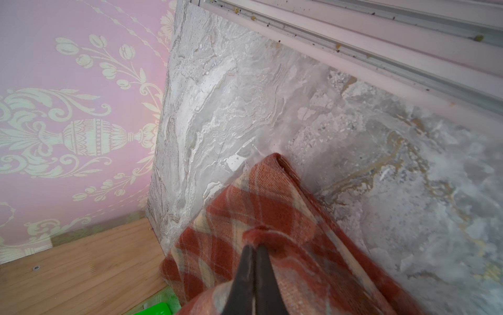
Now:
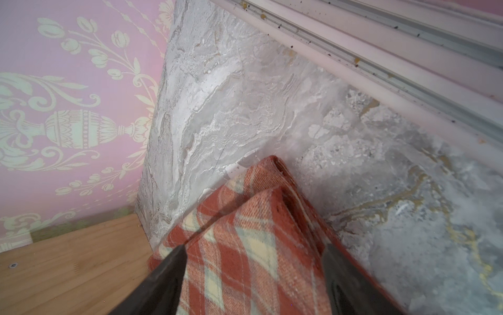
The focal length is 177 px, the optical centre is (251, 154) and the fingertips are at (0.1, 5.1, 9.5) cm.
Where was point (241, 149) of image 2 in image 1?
[240, 141]
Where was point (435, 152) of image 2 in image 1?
[408, 117]
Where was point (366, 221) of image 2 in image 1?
[355, 191]
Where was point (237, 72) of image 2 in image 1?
[232, 70]
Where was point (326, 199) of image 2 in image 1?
[318, 176]
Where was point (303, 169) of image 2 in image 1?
[295, 150]
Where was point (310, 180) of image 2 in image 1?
[302, 160]
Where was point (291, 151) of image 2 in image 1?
[284, 135]
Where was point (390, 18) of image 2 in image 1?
[367, 6]
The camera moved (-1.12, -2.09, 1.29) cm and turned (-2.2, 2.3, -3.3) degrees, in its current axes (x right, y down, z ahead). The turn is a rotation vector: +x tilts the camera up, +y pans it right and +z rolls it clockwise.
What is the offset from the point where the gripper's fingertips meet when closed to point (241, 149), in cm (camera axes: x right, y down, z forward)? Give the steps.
Match in image 1: (240, 141)
Lens distortion: small
With the camera's turn undone = (240, 141) rotated by (2.2, -2.3, 3.3) degrees = (234, 133)
Shift in y = 133 - 149 = -16 px
Pixels from centre = 133 - 154 = -21 px
Depth = (focal length × move down - pixels from centre × move ahead) / shift = (177 × (-2.09) - (-21) × 1.29) / (-16) = (-369.93 - (-27.09)) / (-16) = -342.84 / (-16) = 21.4 cm
Right of the camera = (x - centre x) × depth / focal length = (241 - 251) × 21.4 / 177 = -1.2 cm
Down from the camera = (y - centre y) × depth / focal length = (149 - 154) × 21.4 / 177 = -0.6 cm
Offset = (right, down, depth) - fingertips = (-1.2, -0.6, 21.4) - (0.1, 5.1, 9.5) = (-1.3, -5.7, 11.9) cm
Between the fingers? no
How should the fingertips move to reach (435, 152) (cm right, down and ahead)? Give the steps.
Match in image 1: (408, 117)
Lens distortion: small
With the camera's turn undone = (408, 117) rotated by (2.2, -2.3, 3.3) degrees = (399, 120)
Shift in x = 399 - 435 = -36 px
Pixels from centre = 399 - 251 = 148 px
Depth = (focal length × move right - pixels from centre × move ahead) / shift = (177 × (-1.12) - 148 × 1.29) / (-36) = (-198.24 - 190.92) / (-36) = -389.16 / (-36) = 10.8 cm
Right of the camera = (x - centre x) × depth / focal length = (435 - 251) × 10.8 / 177 = 11.2 cm
Down from the camera = (y - centre y) × depth / focal length = (152 - 154) × 10.8 / 177 = -0.1 cm
Offset = (right, down, depth) - fingertips = (11.2, -0.1, 10.8) - (0.1, 5.1, 9.5) = (11.1, -5.2, 1.3) cm
Between the fingers? no
